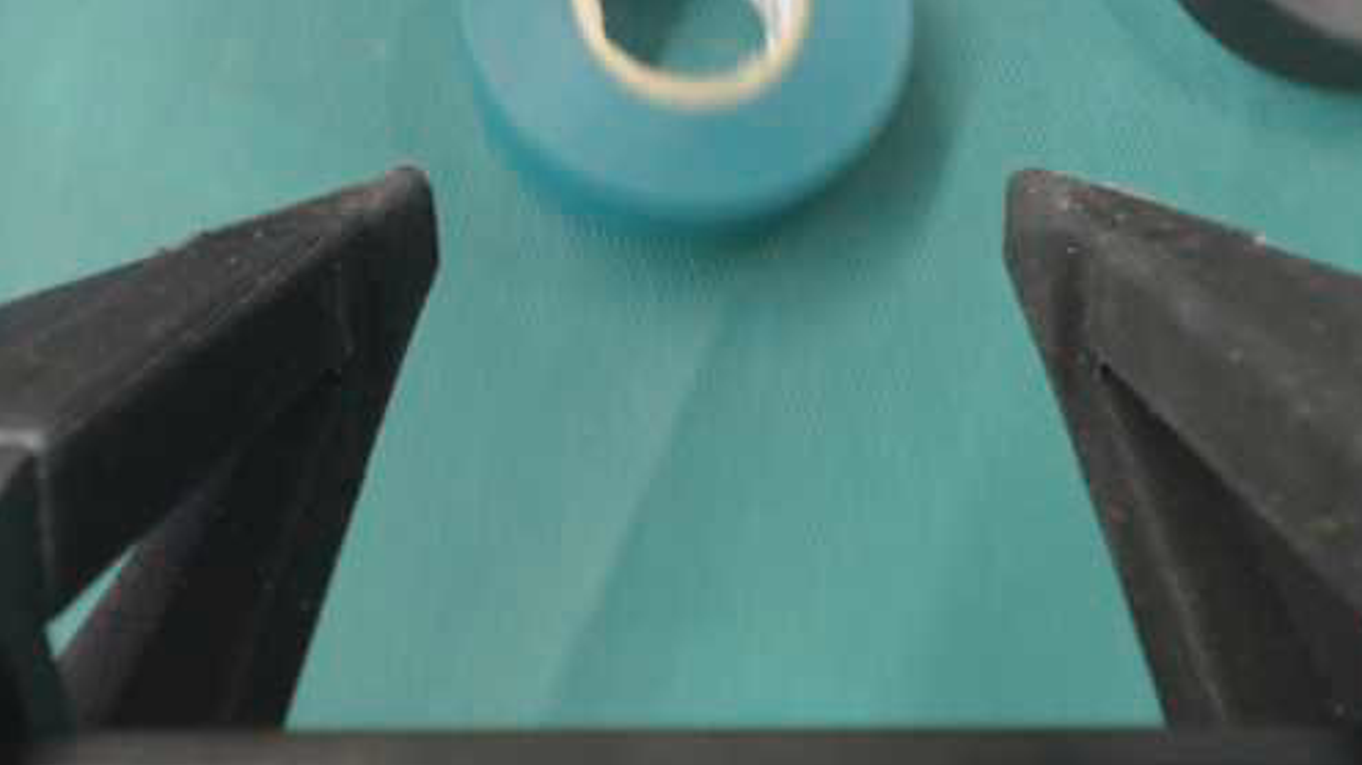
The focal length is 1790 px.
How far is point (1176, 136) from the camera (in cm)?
30.5
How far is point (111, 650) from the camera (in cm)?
11.9
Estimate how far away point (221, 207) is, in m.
0.277
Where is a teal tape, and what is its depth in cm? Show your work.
Pixel: (623, 152)
Endpoints: (463, 16), (912, 16)
Size in the image = 912 - 463 = 449 px
True size: about 7.1 cm
Distance from the camera = focal length * true size / size in the image = 1790 * 7.1 / 449 = 28.3 cm
